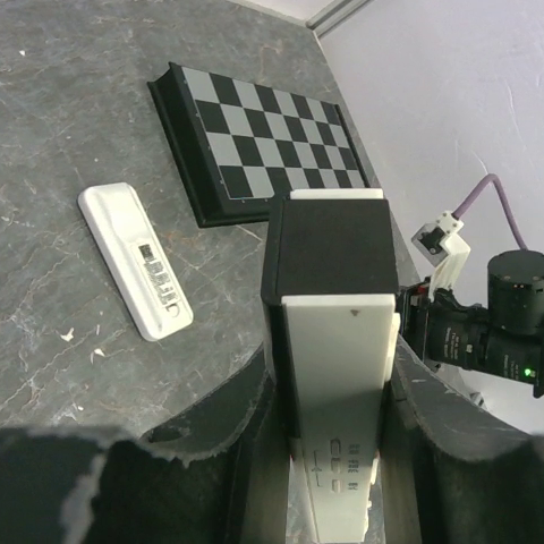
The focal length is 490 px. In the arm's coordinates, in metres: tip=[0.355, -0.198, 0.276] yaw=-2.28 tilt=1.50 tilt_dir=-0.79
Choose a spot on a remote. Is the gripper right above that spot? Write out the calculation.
Remote: at (342, 374)
Going straight down, the gripper lands at: (1, 461)
Offset right in the image ≈ -0.031 m (measured parallel to the ground, though from here the point appears right of the landing spot)
Offset up in the image ≈ -0.030 m (measured parallel to the ground, though from here the point appears above the landing spot)
Image right, in the arm's axes = (cos(yaw), sin(yaw)) = (cos(-2.28), sin(-2.28)) = (-0.651, -0.759)
Image up, in the arm's axes = (-sin(yaw), cos(yaw)) = (0.759, -0.651)
Move = offset right × image right + offset up × image up = -0.031 × (-0.651, -0.759) + (-0.030) × (0.759, -0.651) = (-0.003, 0.043) m
New position = tip + move = (0.355, -0.198) + (-0.003, 0.043) = (0.352, -0.155) m
Length of the move = √((-0.003)² + 0.043²) = 0.043 m
Lined up (within 0.02 m)? 0.043 ≥ 0.02, so no
